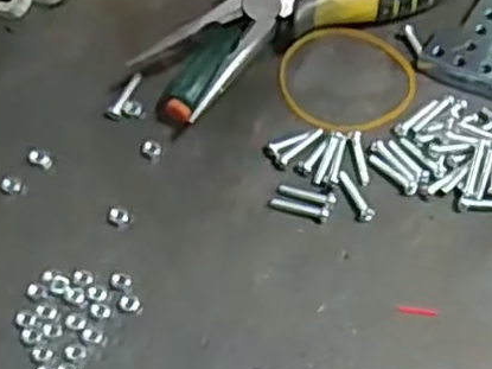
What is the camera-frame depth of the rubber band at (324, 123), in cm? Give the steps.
Edge pixels: (277, 80), (416, 80)
Physical size across the line of sight ≈ 5.8 cm
Size in pixels = 416 − 277 = 139 px
Focal length ≈ 790 px
Depth = focal length × physical size ÷ size in pixels = 790 × 5.8 ÷ 139 = 33.0 cm
